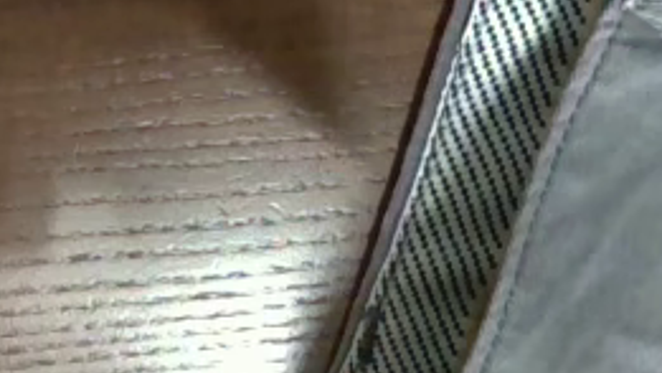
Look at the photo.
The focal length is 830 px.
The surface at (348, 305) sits 13.9 cm from the camera.
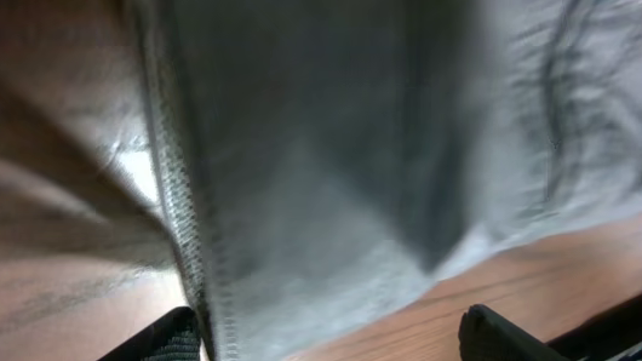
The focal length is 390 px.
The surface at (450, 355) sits 23.4 cm from the camera.
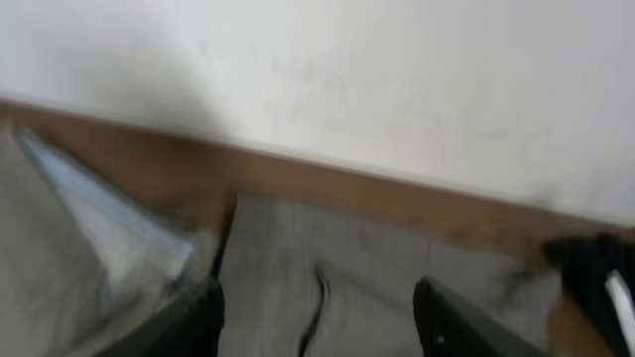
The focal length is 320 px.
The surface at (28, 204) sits 23.9 cm from the camera.
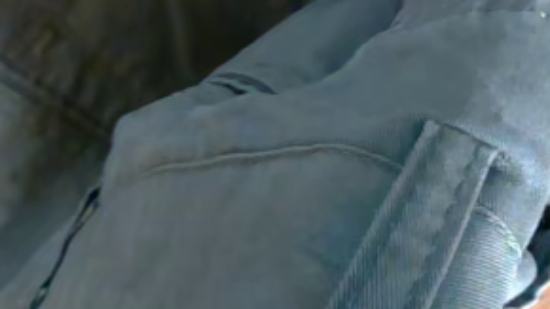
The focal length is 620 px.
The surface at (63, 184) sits 31.1 cm from the camera.
